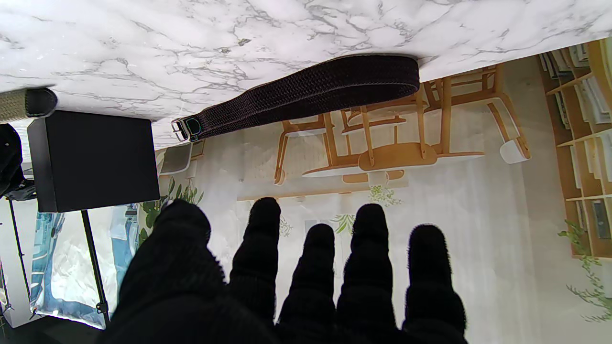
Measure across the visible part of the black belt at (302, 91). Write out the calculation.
True size: about 36.7 cm
Endpoints: (192, 115), (418, 67)
Size in the image = sqrt((418 - 192)^2 + (115 - 67)^2) = 231 px
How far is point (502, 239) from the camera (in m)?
0.548
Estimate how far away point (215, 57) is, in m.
0.267
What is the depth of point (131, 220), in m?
1.174
